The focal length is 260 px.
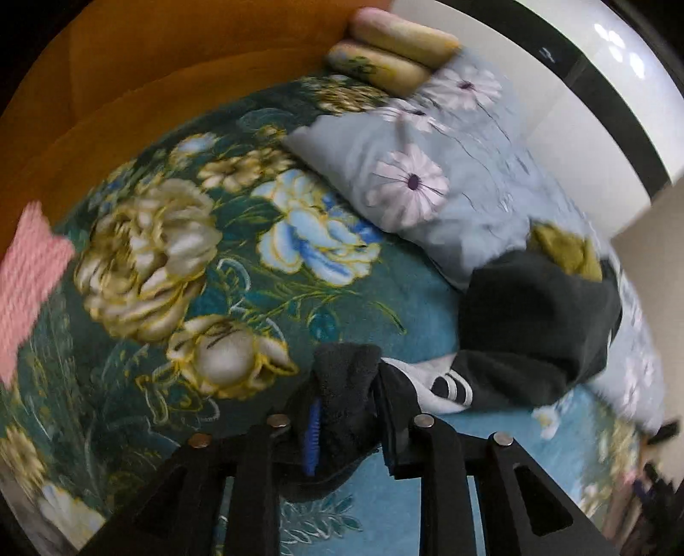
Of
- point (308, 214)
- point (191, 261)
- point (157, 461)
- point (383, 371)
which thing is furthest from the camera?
point (308, 214)

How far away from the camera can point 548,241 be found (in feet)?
1.259

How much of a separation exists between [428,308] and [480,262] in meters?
0.107

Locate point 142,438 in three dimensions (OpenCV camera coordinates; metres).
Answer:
(-0.200, 0.138, 0.174)

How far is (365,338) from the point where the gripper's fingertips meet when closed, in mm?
160

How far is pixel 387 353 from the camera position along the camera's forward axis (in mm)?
287

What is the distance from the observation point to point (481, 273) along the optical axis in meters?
0.318

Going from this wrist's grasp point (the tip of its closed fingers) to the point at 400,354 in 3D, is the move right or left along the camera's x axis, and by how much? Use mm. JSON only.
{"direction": "right", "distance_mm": 63}

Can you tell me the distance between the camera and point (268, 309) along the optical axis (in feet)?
0.902

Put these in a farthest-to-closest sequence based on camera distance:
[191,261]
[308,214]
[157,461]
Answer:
[308,214] → [191,261] → [157,461]

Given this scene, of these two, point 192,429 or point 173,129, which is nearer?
point 192,429

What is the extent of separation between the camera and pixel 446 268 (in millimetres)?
341

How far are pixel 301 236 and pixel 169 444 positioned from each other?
11.23 inches

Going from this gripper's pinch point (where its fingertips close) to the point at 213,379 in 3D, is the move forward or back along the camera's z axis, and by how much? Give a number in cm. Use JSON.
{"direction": "forward", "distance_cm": 9.7}

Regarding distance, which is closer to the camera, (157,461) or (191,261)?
(157,461)

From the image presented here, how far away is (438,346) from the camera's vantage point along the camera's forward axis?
31.1 centimetres

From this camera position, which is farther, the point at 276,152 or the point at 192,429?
the point at 276,152

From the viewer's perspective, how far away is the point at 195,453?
0.059 meters

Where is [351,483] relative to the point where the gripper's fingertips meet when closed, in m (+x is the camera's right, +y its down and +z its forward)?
(0.006, 0.157, 0.093)

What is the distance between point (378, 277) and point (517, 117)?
0.748 m

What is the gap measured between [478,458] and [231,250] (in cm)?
30.7

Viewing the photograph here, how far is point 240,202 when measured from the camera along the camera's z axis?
12.71 inches

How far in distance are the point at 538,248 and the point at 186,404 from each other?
59.6 cm

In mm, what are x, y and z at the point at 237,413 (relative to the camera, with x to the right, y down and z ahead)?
(-103, 110, 221)

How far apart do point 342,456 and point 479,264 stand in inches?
13.14

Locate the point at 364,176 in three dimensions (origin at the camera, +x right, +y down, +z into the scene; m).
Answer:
(0.027, -0.173, 0.344)

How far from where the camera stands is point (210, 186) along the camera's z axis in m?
0.320
